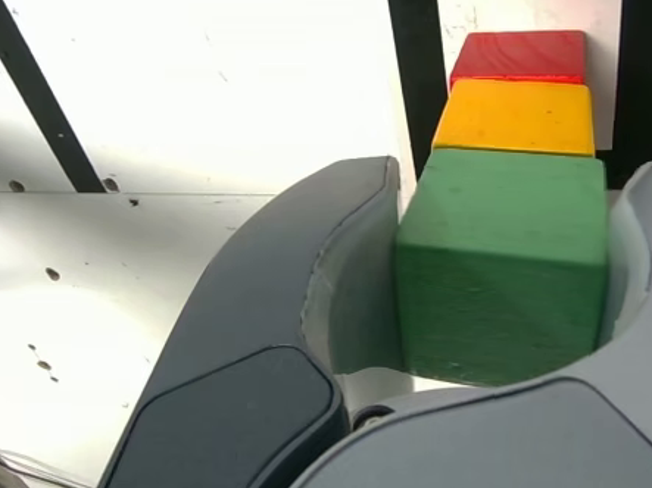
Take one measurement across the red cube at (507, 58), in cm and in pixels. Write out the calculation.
Physical span ≈ 3.9 cm
Edge pixels: (457, 60), (585, 56)
Span in the image = √((585 − 457)² + (60 − 56)²) = 128 px
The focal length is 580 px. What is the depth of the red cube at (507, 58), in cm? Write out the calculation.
Depth = focal length × physical span ÷ span in the image = 580 × 3.9 ÷ 128 = 17.7 cm
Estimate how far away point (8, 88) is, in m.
0.28
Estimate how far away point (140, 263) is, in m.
0.33
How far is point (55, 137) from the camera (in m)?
0.29
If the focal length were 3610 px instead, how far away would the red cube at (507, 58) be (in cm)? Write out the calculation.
Depth = focal length × physical span ÷ span in the image = 3610 × 3.9 ÷ 128 = 110.0 cm
